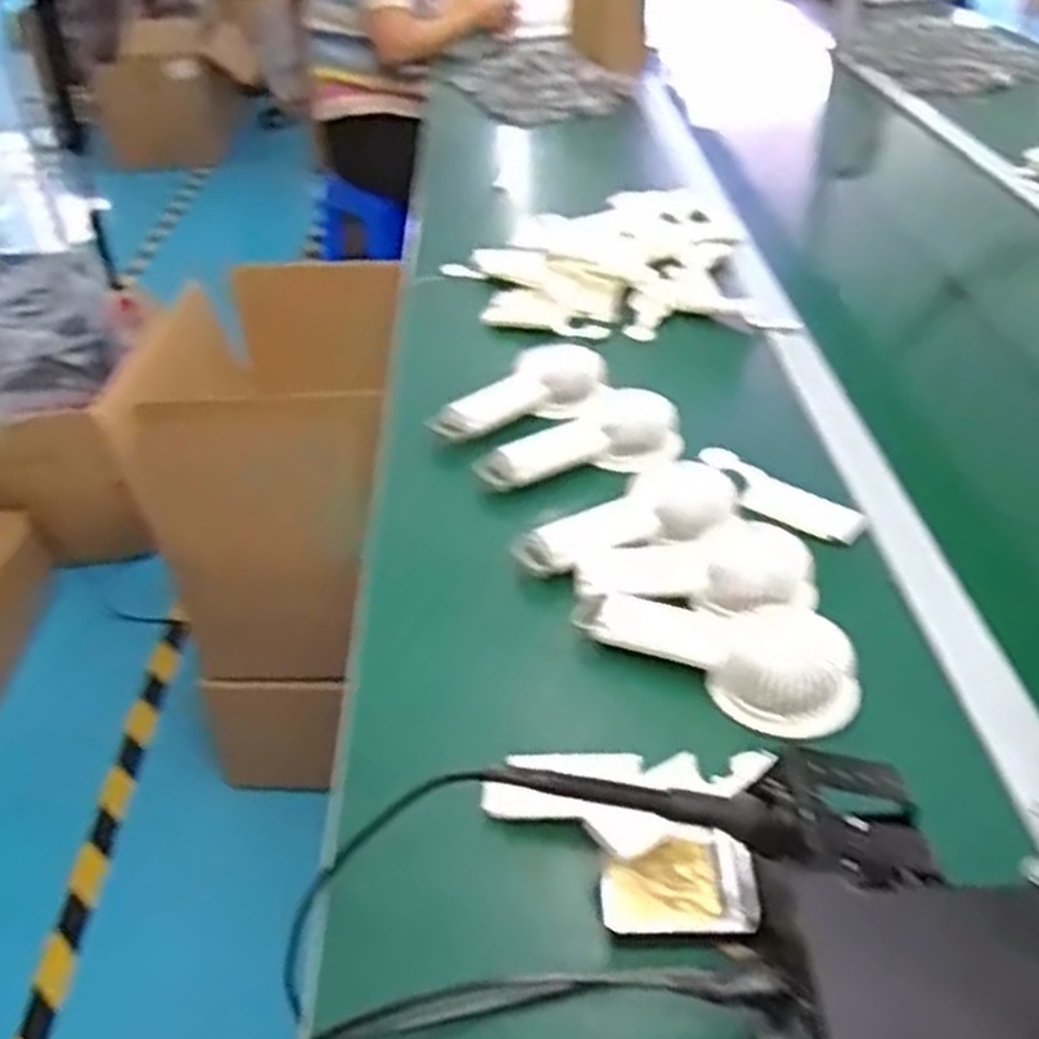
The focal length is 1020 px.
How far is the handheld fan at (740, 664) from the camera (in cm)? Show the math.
Opposite edges: (577, 626), (851, 644)
Physical size ≈ 18.5 cm
Size in the image = √((851 − 577)² + (644 − 626)²) = 275 px
Distance from the camera = focal length × physical size / size in the image = 1020 × 18.5 / 275 = 68.6 cm
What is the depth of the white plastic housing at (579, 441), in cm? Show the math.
Opposite edges: (474, 466), (680, 434)
Physical size ≈ 18.0 cm
Size in the image = √((680 − 474)² + (466 − 434)²) = 208 px
Distance from the camera = focal length × physical size / size in the image = 1020 × 18.0 / 208 = 88.3 cm
